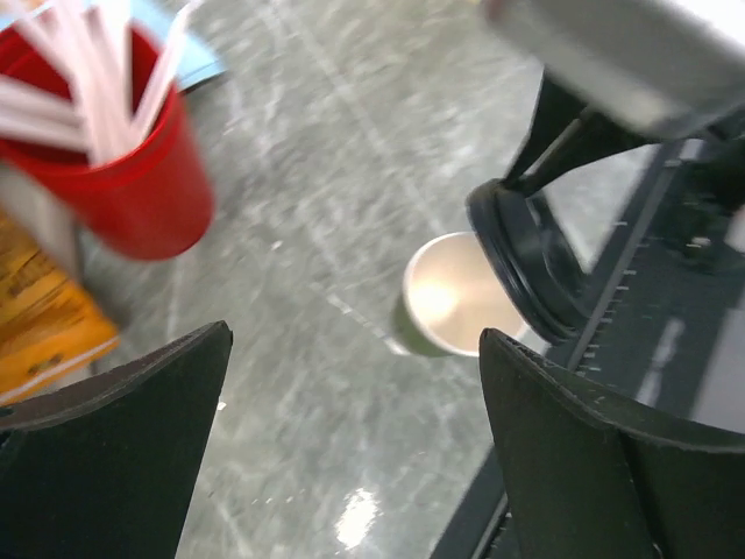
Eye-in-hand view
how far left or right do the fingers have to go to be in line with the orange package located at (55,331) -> Should be 200 mm left.
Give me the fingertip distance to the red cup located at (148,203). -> About 214 mm.
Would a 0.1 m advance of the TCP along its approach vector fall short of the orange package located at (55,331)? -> Nope.
